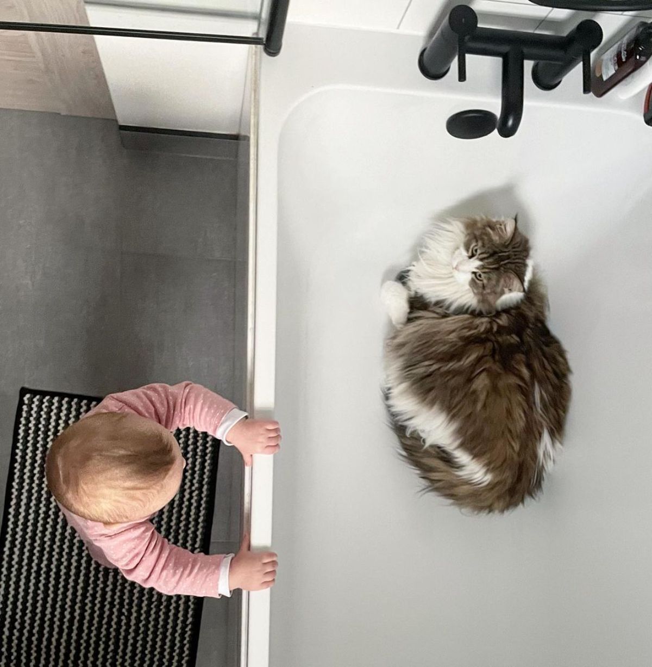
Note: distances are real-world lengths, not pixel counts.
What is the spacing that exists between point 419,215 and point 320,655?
3.08 ft

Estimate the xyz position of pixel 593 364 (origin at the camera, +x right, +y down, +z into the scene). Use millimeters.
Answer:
(562, 66, 1374)

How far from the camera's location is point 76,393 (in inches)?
57.4

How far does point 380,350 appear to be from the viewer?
4.72 ft

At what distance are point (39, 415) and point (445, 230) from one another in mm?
934

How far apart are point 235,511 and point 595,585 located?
75cm

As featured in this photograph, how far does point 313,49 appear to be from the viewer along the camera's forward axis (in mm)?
1179

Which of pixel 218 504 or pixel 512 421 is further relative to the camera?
pixel 218 504

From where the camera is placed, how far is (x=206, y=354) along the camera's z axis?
4.97 ft

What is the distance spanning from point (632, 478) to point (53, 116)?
1513 millimetres

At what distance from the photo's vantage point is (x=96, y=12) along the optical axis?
116 centimetres

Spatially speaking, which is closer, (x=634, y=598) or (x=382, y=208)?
(x=634, y=598)

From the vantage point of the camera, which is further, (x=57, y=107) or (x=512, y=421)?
(x=57, y=107)

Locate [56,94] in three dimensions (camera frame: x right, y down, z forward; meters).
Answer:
(-0.61, -0.54, 1.48)

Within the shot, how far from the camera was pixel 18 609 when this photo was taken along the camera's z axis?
1.29m

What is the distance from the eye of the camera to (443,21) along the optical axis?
114 cm

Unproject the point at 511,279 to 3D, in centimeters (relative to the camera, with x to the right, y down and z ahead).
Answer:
(37, -11, 130)

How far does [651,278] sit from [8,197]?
142 centimetres

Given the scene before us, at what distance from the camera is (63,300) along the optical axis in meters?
1.50

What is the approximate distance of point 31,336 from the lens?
1472 mm

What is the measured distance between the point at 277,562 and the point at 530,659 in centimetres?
58
